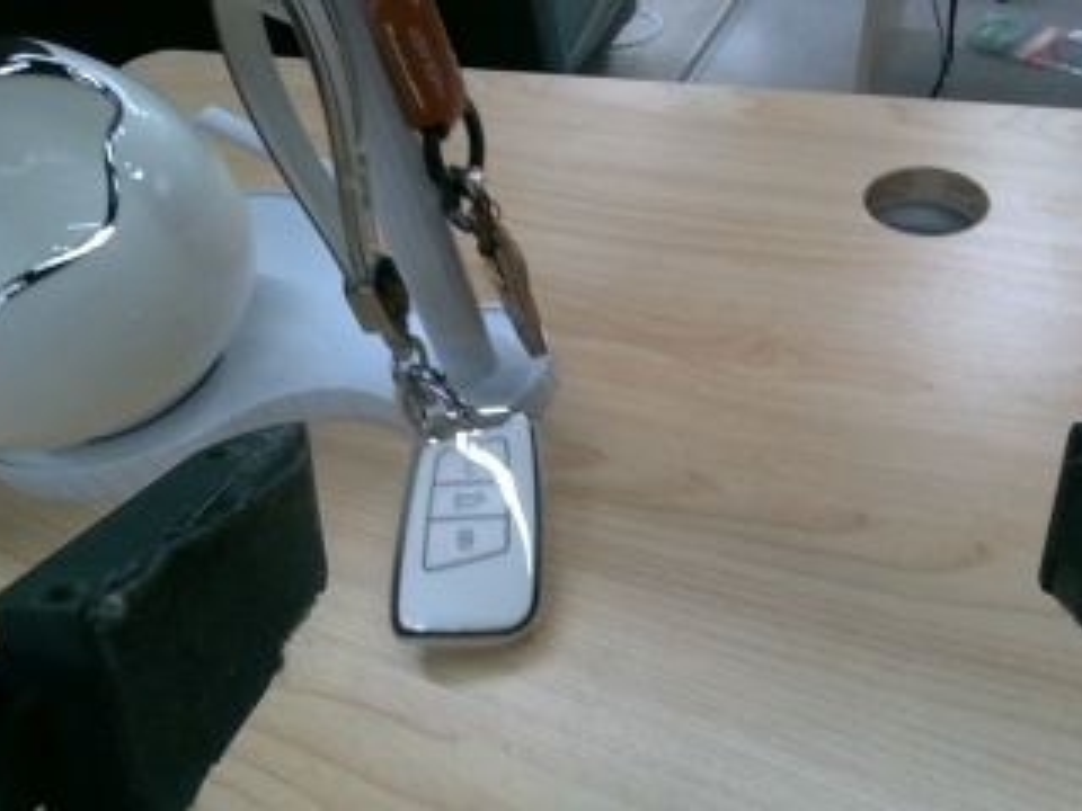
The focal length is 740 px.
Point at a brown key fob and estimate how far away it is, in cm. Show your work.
Position in the image: (410, 35)
Endpoints: (390, 73), (450, 51)
Size in the image = sqrt((450 - 390)^2 + (73 - 51)^2) = 64 px
Physical size ≈ 1.6 cm
Depth = focal length * physical size / size in the image = 740 * 1.6 / 64 = 18.5 cm
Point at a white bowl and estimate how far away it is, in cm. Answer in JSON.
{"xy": [82, 261], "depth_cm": 19.8}
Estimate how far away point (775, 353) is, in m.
0.261
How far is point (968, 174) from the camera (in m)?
0.314
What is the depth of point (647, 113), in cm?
38.2
